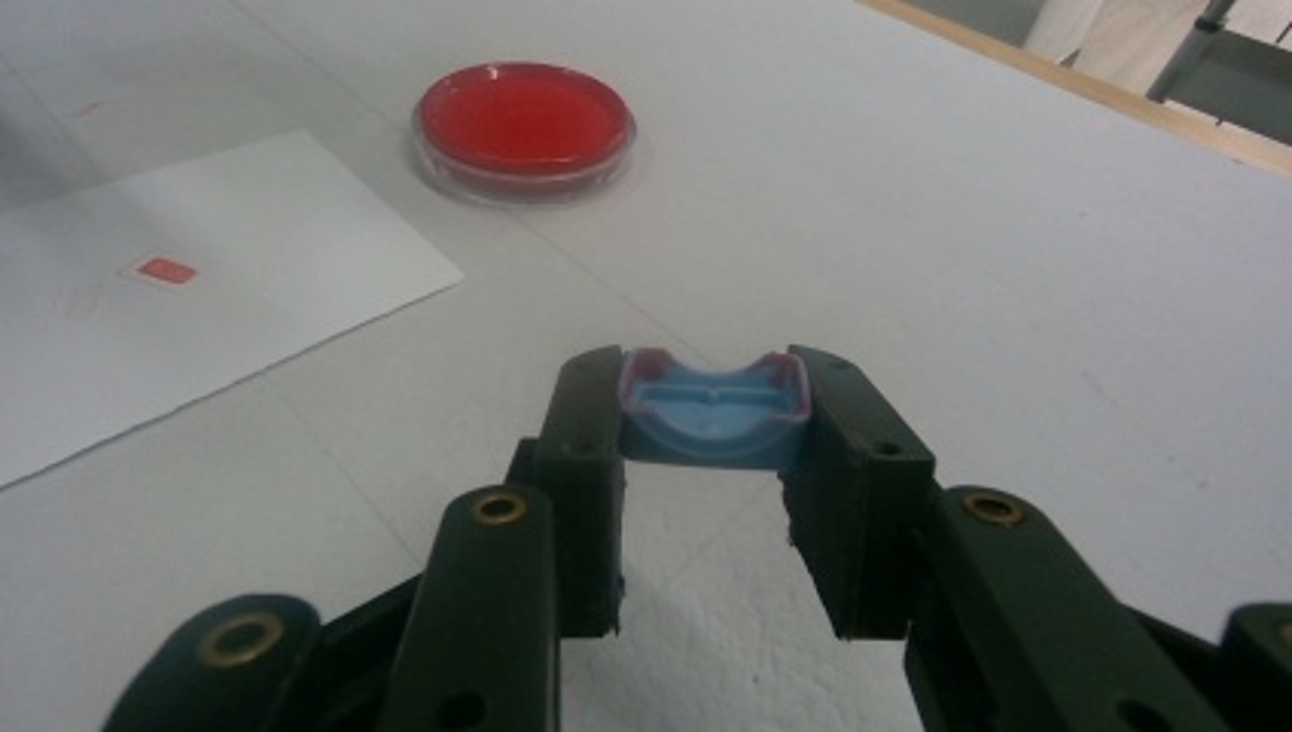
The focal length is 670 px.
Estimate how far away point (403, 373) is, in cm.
17.2
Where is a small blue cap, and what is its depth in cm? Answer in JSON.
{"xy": [708, 410], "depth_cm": 8.0}
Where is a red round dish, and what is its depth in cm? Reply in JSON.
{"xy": [522, 123], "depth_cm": 23.7}
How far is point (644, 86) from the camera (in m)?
0.295
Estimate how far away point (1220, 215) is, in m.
0.275
